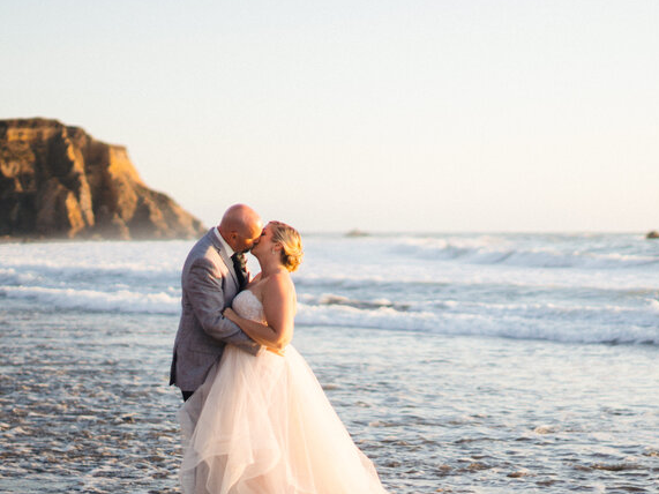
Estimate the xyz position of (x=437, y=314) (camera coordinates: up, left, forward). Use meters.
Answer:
(-1.44, -2.31, 18.98)

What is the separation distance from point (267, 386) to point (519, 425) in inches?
164

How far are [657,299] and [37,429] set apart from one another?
606 inches

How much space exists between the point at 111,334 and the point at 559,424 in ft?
33.3

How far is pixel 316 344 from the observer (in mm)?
15331

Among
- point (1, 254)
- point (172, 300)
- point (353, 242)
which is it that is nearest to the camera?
point (172, 300)

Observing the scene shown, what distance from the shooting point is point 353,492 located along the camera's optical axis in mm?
4959

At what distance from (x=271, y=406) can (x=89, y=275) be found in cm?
2745

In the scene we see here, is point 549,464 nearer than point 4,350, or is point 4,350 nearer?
point 549,464

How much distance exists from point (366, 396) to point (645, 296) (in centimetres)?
1297

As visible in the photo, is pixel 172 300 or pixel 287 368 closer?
pixel 287 368

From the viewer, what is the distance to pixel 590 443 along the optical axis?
25.1 ft

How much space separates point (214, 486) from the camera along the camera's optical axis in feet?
16.1

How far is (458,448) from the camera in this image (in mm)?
7611

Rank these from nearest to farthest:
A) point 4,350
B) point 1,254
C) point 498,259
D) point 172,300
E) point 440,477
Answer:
point 440,477, point 4,350, point 172,300, point 498,259, point 1,254

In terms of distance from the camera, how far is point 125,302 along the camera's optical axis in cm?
2242

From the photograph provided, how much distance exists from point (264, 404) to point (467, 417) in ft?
14.2

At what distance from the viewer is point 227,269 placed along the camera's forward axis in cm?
505

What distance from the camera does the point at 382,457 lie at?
735 centimetres

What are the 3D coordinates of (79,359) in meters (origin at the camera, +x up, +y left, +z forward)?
(-1.59, 3.52, 13.12)

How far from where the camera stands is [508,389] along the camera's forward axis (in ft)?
34.7

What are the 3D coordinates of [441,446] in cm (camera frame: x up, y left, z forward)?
(-172, -97, 771)

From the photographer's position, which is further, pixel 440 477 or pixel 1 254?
pixel 1 254
